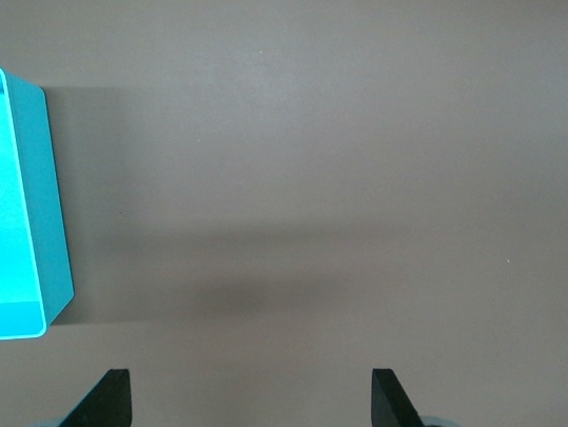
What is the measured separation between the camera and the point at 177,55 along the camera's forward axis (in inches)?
21.42

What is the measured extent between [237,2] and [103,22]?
17.7cm

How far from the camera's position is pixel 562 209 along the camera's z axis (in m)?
0.62

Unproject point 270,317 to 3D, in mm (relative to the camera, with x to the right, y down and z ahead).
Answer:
(-21, 160, 623)

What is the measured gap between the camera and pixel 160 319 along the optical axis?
0.61 metres

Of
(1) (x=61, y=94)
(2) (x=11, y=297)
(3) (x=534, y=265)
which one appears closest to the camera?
(1) (x=61, y=94)

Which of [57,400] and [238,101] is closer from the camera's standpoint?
[238,101]

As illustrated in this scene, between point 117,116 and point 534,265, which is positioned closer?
point 117,116

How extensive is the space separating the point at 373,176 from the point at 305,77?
0.17 m

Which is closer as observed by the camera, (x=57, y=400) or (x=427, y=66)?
(x=427, y=66)

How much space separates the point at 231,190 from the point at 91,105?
220mm

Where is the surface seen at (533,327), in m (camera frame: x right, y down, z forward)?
(0.403, 0.184, 0.656)

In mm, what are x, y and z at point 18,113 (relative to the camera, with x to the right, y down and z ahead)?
(-305, -115, 463)

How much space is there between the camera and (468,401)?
67.4cm

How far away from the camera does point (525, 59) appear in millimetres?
576

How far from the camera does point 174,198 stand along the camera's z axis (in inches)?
22.81

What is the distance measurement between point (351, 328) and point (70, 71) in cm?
54.5

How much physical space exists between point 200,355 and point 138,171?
295mm

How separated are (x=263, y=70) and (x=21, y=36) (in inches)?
12.52

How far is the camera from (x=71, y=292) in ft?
1.90

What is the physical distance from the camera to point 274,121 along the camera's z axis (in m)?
0.57

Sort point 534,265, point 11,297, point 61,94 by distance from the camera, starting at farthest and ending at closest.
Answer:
1. point 534,265
2. point 11,297
3. point 61,94

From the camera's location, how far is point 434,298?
63.5 cm
